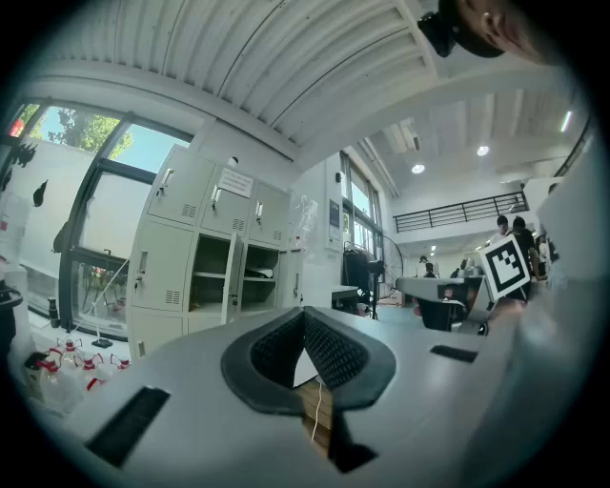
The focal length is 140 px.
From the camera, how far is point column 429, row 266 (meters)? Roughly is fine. 3.4 metres
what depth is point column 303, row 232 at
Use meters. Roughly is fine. 1.3 metres
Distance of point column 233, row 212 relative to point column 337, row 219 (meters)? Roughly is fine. 2.0 metres
